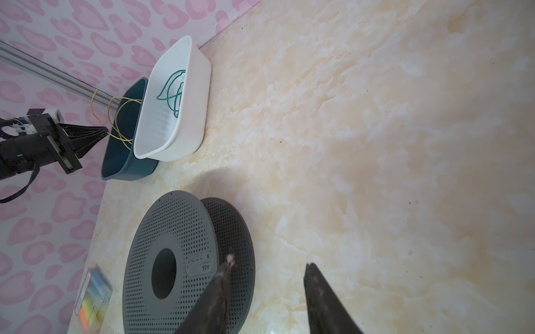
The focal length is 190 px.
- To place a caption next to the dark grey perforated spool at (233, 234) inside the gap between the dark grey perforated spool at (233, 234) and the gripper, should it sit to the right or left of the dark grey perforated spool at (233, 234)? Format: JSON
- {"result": "right"}
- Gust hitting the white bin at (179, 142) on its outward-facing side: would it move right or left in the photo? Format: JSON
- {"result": "right"}
